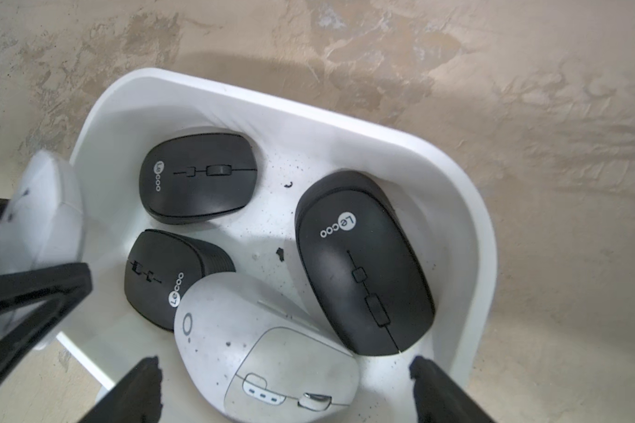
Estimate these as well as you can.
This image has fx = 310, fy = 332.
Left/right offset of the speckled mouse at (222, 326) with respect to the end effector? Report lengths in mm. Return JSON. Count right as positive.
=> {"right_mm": -33}
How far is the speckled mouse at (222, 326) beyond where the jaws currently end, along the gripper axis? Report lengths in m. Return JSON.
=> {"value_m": 0.05}
